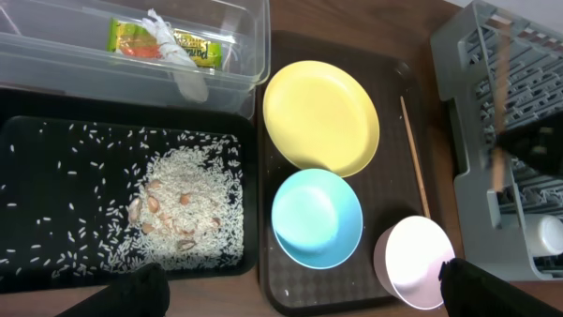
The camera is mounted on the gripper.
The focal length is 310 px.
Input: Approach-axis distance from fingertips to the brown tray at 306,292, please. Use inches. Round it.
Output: 8 inches
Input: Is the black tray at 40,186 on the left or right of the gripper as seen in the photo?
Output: left
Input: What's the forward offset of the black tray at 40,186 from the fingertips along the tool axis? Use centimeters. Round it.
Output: 20 centimeters
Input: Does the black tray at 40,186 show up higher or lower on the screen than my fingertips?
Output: higher
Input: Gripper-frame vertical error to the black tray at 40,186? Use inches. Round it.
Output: down: 3 inches
